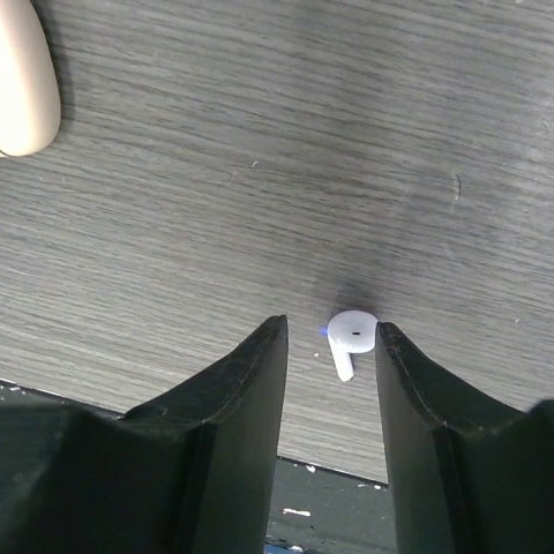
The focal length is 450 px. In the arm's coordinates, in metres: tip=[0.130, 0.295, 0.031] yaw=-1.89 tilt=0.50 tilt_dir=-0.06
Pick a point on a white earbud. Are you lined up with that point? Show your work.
White earbud: pixel (352, 329)
Going straight down, the gripper lands at: (334, 315)
Gap right in the picture ≈ 0.007 m
Gap up in the picture ≈ -0.003 m
Picture right, in the arm's axes = (cos(yaw), sin(yaw)) = (cos(-1.89), sin(-1.89)) = (-0.314, -0.949)
Picture up, in the arm's axes = (-sin(yaw), cos(yaw)) = (0.949, -0.314)
Move = gap right * picture right + gap up * picture up = 0.007 * (-0.314, -0.949) + (-0.003) * (0.949, -0.314) = (-0.005, -0.006) m
Target = tip + move = (0.130, 0.295) + (-0.005, -0.006) = (0.125, 0.289) m
Distance to move = sqrt((-0.005)^2 + (-0.006)^2) = 0.008 m
Lined up (within 0.02 m)? 0.008 < 0.02, so yes
